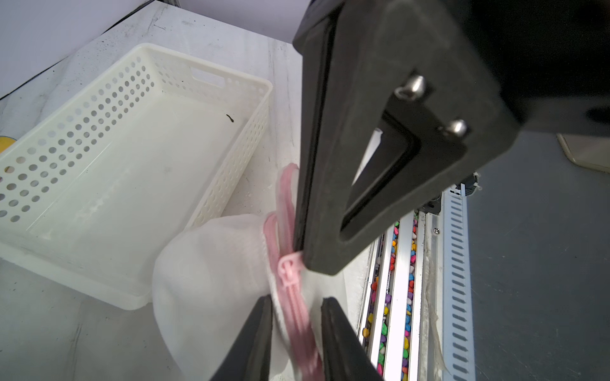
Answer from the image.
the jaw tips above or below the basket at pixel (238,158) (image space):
Below
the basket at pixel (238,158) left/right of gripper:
Left
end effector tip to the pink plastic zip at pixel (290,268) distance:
0.025 meters
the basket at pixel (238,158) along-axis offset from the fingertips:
0.245 meters
